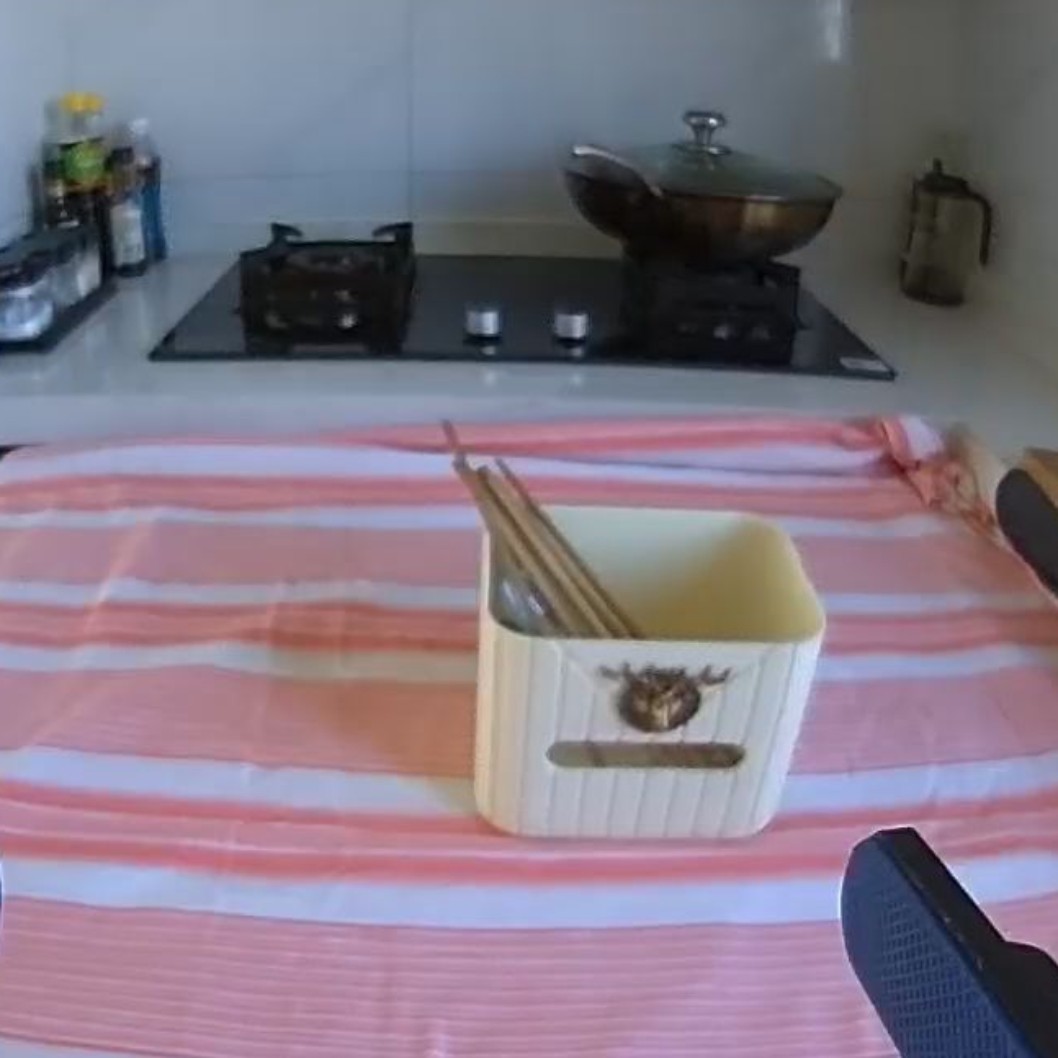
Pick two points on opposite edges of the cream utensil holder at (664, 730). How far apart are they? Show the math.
Real size: about 15.6 cm
Opposite edges: (478, 668), (811, 680)
Size in pixels = sqrt((811 - 478)^2 + (680 - 668)^2) = 333 px
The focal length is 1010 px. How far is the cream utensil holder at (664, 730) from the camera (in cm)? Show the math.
Distance from the camera = focal length * real size / size in pixels = 1010 * 15.6 / 333 = 47.3 cm
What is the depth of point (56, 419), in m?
0.91
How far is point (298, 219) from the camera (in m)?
1.38
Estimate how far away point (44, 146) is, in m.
1.22
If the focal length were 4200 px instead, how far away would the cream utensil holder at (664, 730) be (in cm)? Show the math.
Distance from the camera = focal length * real size / size in pixels = 4200 * 15.6 / 333 = 196.8 cm
